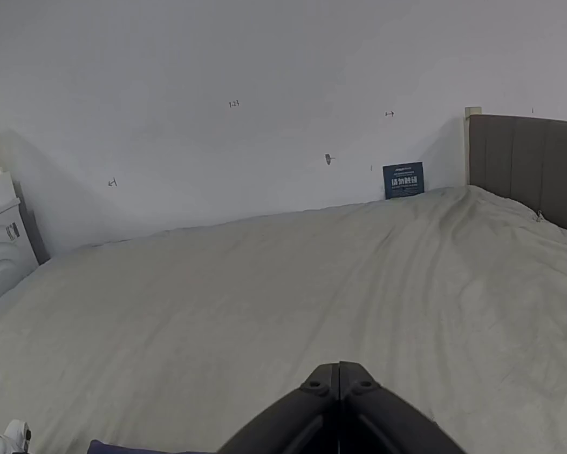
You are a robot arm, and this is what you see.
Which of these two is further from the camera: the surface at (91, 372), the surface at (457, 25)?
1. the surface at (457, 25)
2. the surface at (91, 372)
1. the surface at (457, 25)
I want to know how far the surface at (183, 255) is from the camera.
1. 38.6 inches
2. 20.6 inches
1. 38.6 inches
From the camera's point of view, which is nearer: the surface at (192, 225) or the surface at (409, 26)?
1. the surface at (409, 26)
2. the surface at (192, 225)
1. the surface at (409, 26)
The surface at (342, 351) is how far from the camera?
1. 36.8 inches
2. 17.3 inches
2. 17.3 inches
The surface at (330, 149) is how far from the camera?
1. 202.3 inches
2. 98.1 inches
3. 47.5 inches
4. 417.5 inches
3. 47.5 inches
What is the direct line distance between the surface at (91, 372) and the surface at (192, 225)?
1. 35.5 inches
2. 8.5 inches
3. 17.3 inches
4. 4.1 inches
1. 35.5 inches
